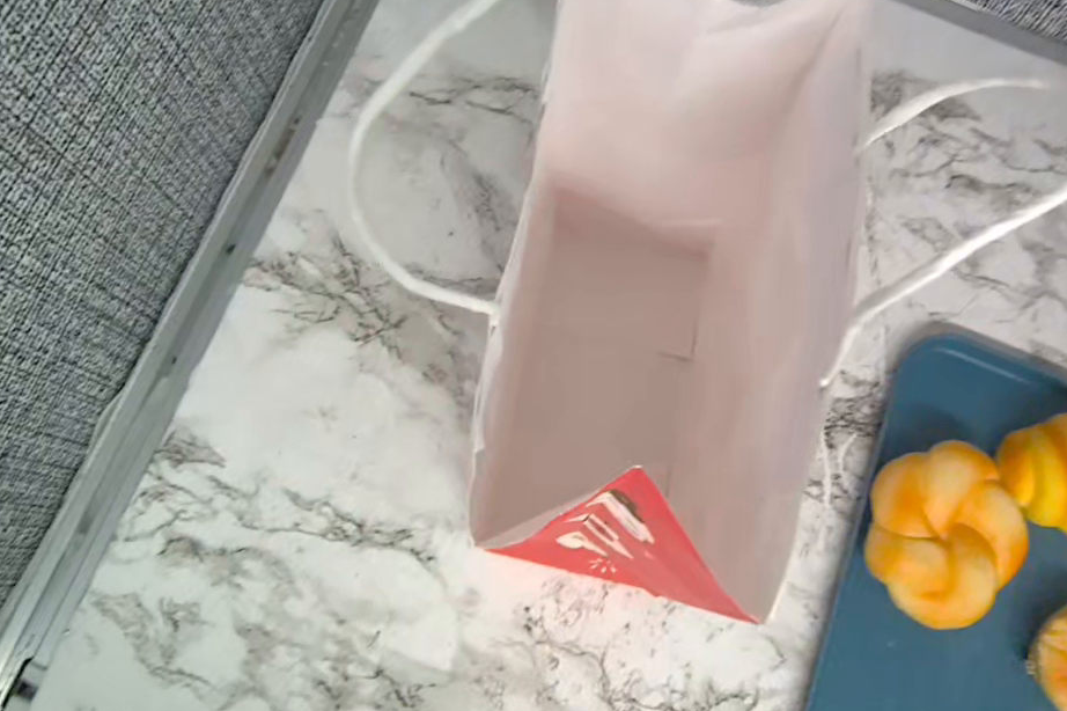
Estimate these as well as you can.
Operator: how wide the bread near column 944, row 541 is?
Robot: Around 87 millimetres.
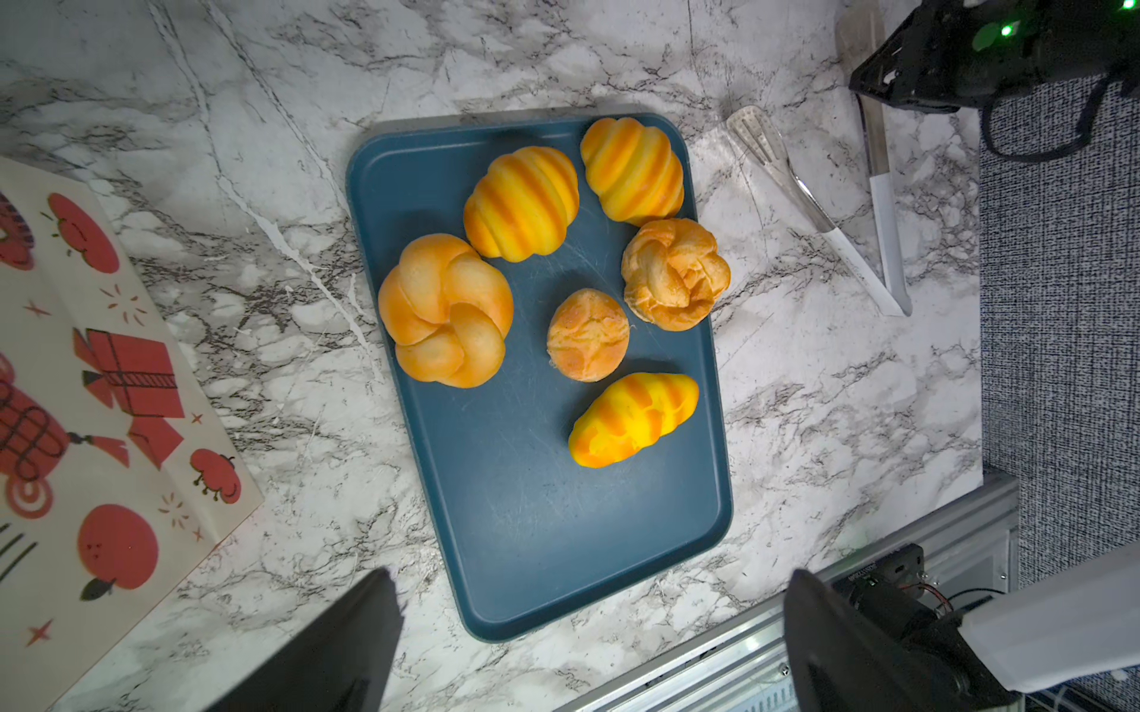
Operator: how wide the round bun near column 674, row 270 is?
Robot: Around 80 millimetres.
